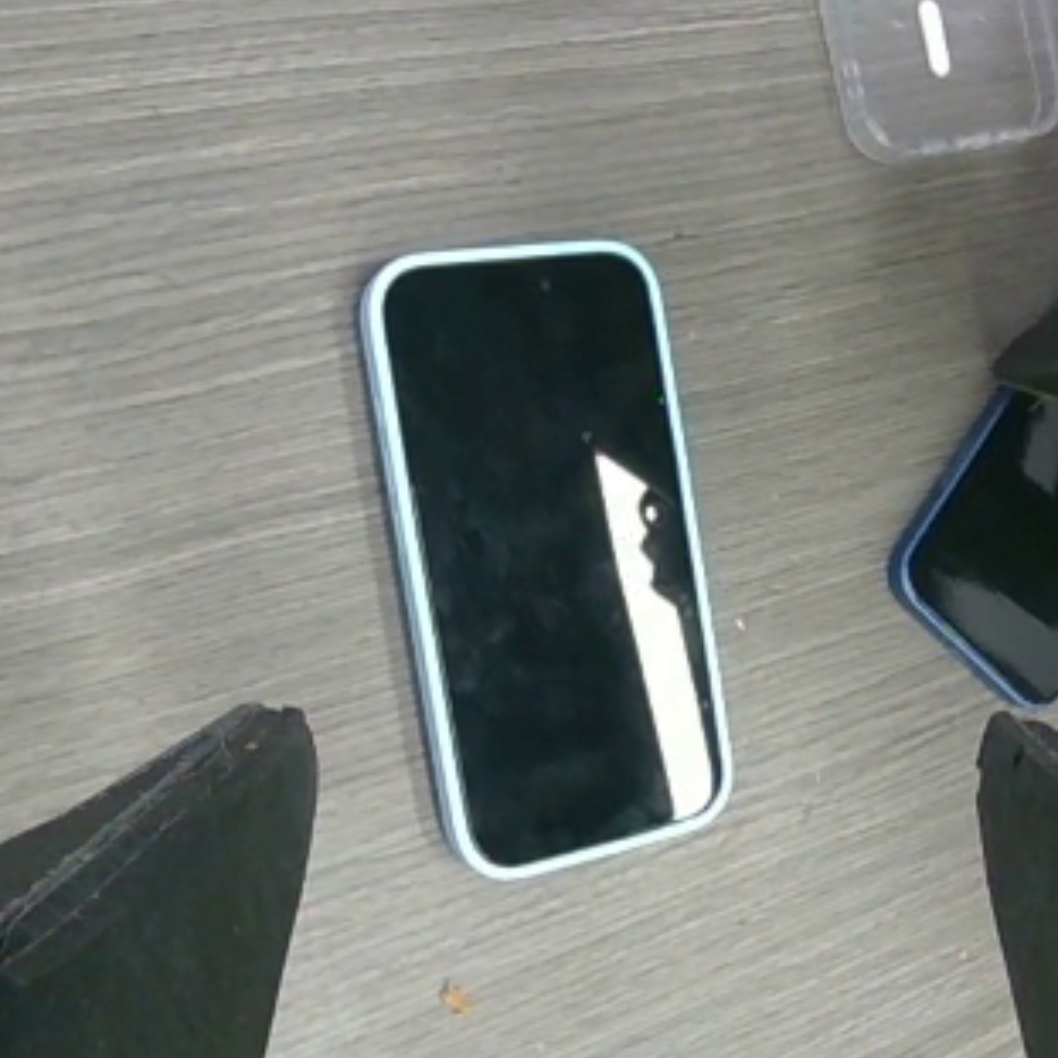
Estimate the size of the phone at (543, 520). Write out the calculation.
True span ≈ 14.9 cm
Edge pixels: (500, 249), (596, 854)
Span in the image = √((596 − 500)² + (854 − 249)²) = 613 px
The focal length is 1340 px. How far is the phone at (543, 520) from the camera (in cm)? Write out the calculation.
Distance = focal length × true span / span in the image = 1340 × 14.9 / 613 = 32.6 cm
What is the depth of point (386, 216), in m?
0.319
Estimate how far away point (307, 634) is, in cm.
31.2
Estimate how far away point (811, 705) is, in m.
0.372
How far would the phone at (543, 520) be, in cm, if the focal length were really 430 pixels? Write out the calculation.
Distance = focal length × true span / span in the image = 430 × 14.9 / 613 = 10.5 cm
